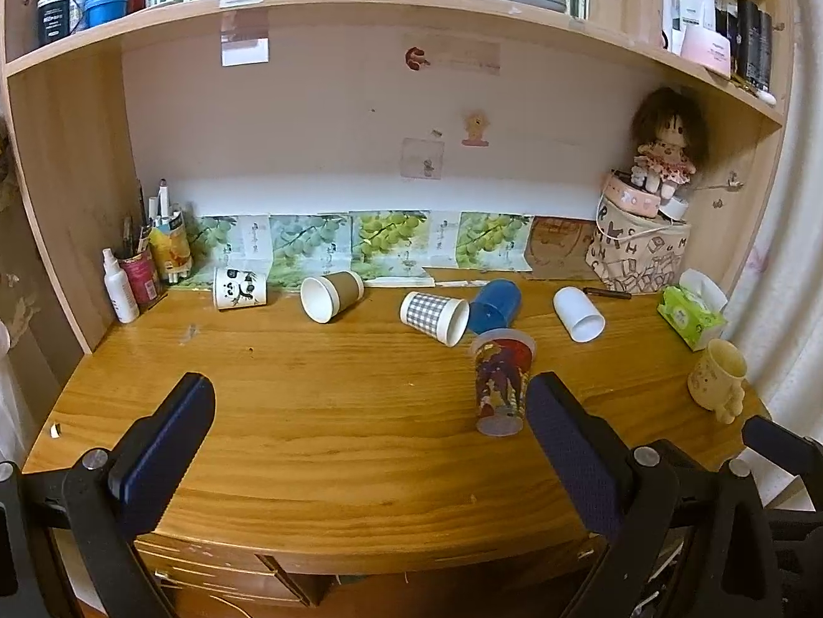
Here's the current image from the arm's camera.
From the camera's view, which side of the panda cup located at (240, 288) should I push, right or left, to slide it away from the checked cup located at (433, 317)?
right

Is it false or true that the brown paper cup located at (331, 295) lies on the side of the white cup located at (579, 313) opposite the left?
false

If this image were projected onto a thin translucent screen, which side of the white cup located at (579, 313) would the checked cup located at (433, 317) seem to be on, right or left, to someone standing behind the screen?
right

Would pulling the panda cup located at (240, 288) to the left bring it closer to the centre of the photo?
no

